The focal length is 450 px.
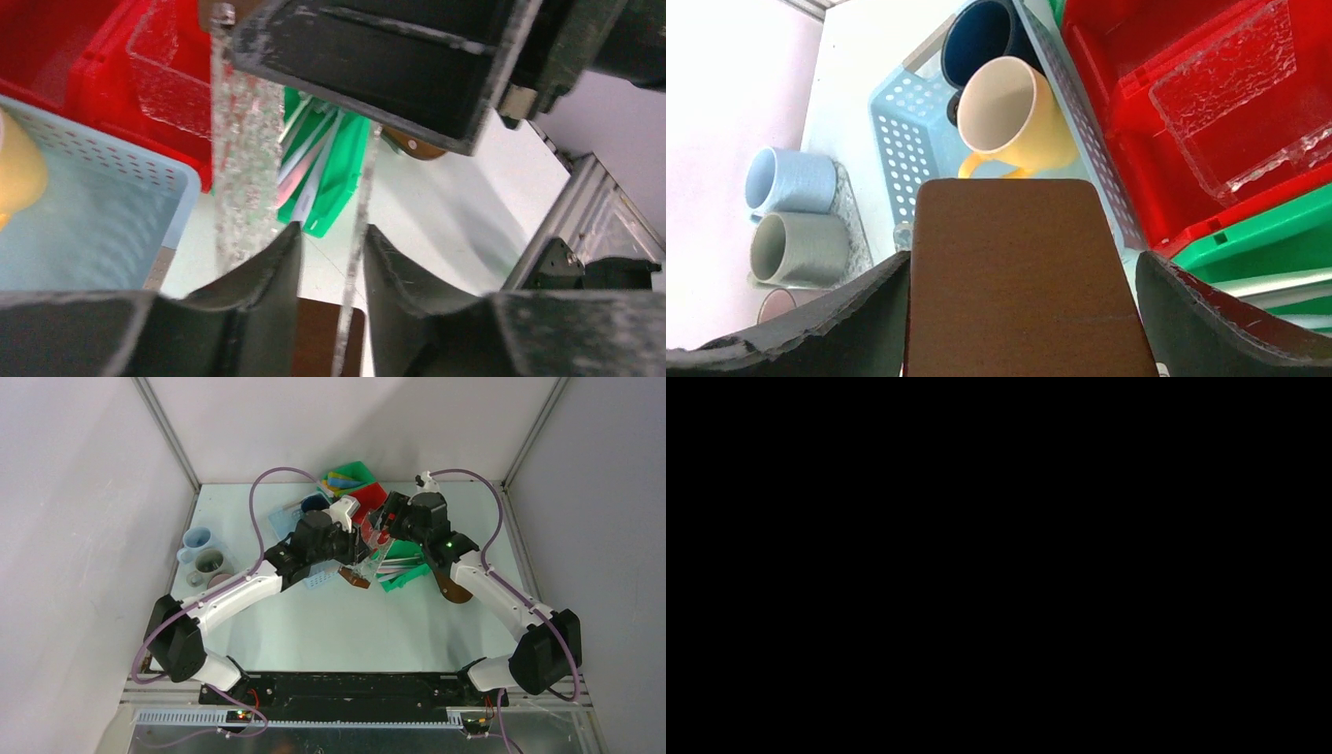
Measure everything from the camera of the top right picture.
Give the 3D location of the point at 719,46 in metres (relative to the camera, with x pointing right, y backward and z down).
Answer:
(-0.425, -0.714, -0.215)

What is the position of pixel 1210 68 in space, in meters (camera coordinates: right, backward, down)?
(0.140, -0.287, -0.080)

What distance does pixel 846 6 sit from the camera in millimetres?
749

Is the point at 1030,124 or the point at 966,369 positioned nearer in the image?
the point at 966,369

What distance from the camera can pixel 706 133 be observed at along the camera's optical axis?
27.44 inches

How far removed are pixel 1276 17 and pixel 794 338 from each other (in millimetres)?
307

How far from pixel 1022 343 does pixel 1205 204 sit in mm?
274

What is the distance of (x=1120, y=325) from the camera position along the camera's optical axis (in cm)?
10.2

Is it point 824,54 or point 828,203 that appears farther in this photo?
point 824,54

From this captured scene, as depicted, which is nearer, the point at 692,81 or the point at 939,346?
the point at 939,346

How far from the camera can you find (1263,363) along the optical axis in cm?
6.3

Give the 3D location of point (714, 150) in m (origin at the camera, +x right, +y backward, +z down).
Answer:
(-0.431, -0.704, -0.057)

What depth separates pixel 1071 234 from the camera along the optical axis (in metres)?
0.123

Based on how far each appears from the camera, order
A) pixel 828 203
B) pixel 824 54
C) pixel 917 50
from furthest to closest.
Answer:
pixel 824 54 → pixel 828 203 → pixel 917 50

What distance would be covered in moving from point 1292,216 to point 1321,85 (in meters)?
0.129

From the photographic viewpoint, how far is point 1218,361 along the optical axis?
0.080 m

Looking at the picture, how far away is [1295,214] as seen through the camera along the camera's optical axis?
0.234 m

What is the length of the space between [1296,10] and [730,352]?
12.80 inches

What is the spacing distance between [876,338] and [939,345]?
0.062ft

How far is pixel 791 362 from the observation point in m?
0.071

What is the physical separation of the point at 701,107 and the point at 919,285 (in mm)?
733

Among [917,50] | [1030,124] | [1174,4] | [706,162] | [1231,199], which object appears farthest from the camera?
[706,162]

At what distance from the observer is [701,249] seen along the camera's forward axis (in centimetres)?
68.7
